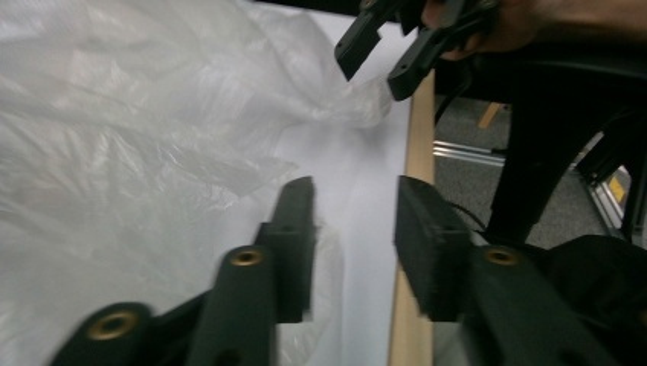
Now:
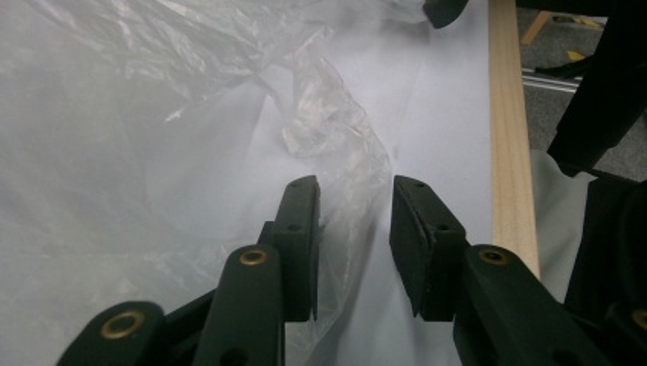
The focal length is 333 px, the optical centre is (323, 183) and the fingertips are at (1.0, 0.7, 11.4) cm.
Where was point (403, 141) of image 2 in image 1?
[345, 228]
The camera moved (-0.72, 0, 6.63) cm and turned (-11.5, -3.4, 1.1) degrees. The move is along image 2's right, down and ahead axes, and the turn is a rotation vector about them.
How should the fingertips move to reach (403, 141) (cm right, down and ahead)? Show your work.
Same point in image 1: (345, 228)
Lens distortion: small
With the camera's turn undone = (345, 228) rotated by (11.5, 3.4, -1.1) degrees = (365, 160)
Parallax in x = 365 - 403 = -38 px
Pixels from centre = 365 - 323 = 42 px
Depth = (focal length * move right - pixels from centre * move ahead) / parallax = (333 * (-0.72) - 42 * 6.63) / (-38) = (-239.76 - 278.46) / (-38) = -518.22 / (-38) = 13.6 cm
Right of the camera = (x - centre x) * depth / focal length = (403 - 323) * 13.6 / 333 = 3.3 cm
Down from the camera = (y - centre y) * depth / focal length = (141 - 183) * 13.6 / 333 = -1.7 cm
From the fingertips = (right, down, depth) - fingertips = (3.3, -1.7, 13.6) - (1.0, 0.7, 11.4) = (2.3, -2.4, 2.2) cm
Between the fingers? no
